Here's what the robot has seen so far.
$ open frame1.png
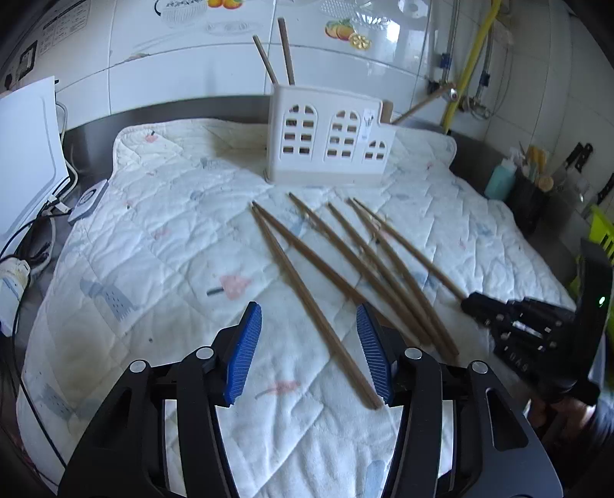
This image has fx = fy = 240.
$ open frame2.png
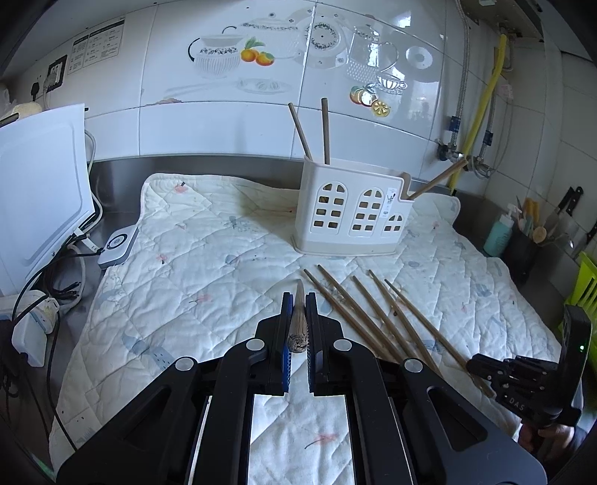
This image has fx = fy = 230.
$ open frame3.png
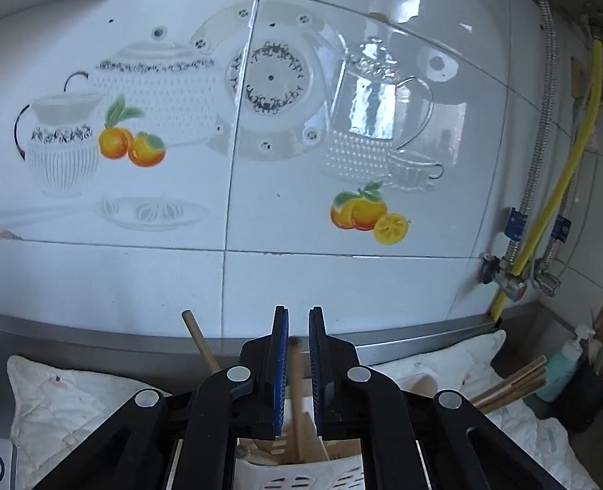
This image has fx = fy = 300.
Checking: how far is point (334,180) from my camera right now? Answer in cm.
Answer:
28.1
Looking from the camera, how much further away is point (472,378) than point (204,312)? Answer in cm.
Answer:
13.2
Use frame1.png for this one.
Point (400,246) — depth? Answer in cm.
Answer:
25.7
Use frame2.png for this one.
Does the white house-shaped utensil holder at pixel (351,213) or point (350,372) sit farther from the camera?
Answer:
white house-shaped utensil holder at pixel (351,213)
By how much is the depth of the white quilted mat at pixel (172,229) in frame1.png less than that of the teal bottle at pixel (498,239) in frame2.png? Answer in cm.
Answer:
23.7
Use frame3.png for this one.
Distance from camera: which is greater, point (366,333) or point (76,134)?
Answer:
point (366,333)
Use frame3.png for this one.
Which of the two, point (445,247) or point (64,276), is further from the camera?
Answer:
point (445,247)
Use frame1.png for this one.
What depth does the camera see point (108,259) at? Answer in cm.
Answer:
17.9
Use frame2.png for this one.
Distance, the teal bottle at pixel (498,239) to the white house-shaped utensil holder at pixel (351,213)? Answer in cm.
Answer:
49.3
